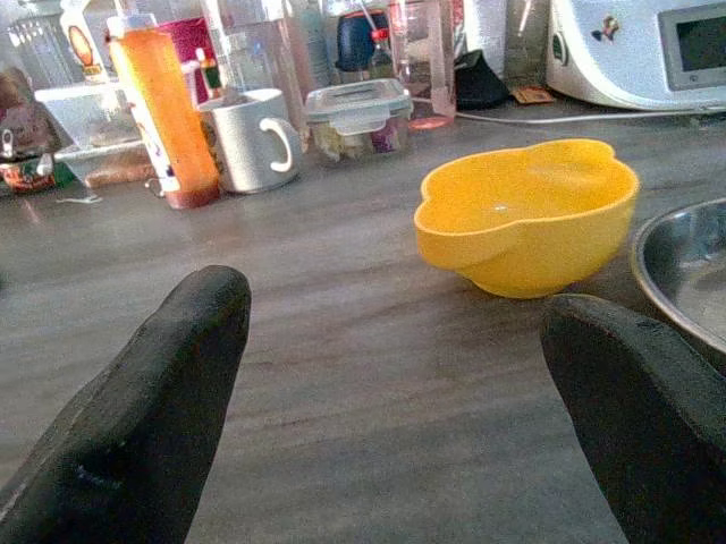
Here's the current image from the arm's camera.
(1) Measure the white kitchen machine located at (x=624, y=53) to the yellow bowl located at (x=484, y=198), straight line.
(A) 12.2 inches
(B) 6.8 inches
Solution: A
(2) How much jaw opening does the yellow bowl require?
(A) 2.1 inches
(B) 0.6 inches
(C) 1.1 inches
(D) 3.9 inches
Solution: D
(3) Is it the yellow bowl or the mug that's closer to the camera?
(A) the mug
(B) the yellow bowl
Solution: B
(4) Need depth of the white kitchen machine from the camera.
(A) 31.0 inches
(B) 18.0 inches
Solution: B
